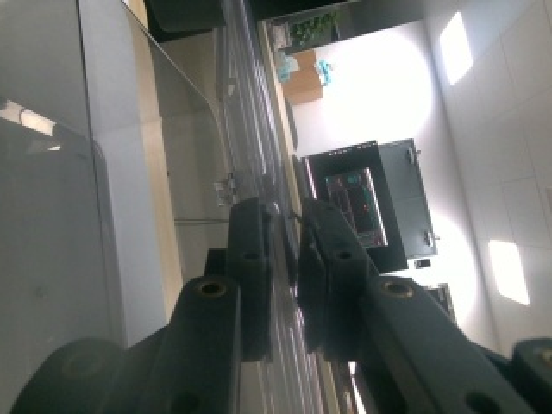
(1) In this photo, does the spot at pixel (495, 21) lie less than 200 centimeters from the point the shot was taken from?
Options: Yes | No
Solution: No
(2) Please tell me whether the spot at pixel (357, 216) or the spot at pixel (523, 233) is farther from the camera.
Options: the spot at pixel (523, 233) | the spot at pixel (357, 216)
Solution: the spot at pixel (523, 233)
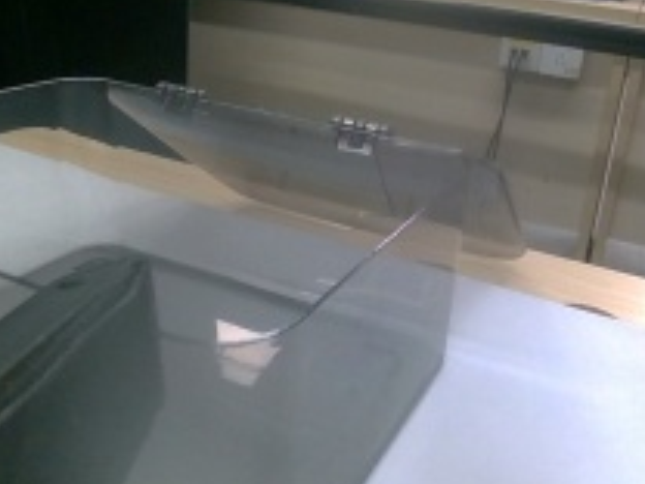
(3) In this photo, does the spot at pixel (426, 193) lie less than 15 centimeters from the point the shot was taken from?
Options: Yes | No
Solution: No
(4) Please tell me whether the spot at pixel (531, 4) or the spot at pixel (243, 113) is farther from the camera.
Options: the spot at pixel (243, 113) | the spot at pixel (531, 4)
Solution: the spot at pixel (531, 4)
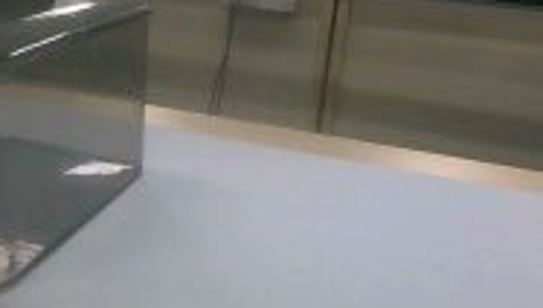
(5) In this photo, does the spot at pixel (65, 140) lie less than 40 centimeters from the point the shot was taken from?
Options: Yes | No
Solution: Yes
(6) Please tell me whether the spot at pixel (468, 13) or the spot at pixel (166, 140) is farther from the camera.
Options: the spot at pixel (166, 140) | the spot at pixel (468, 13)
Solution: the spot at pixel (468, 13)
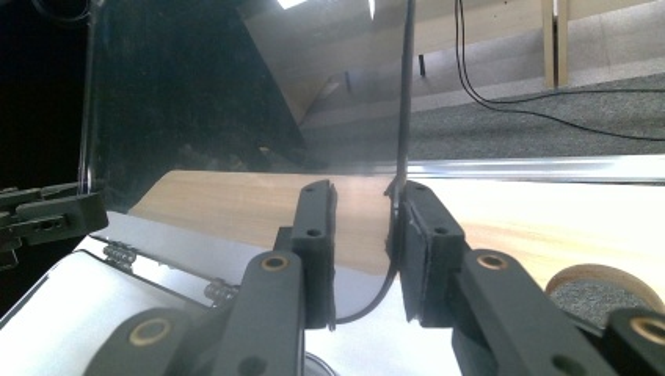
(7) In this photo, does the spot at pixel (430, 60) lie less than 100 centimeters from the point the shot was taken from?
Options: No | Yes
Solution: No
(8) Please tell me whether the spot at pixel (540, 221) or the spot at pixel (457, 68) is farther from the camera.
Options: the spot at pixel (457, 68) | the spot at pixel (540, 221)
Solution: the spot at pixel (457, 68)
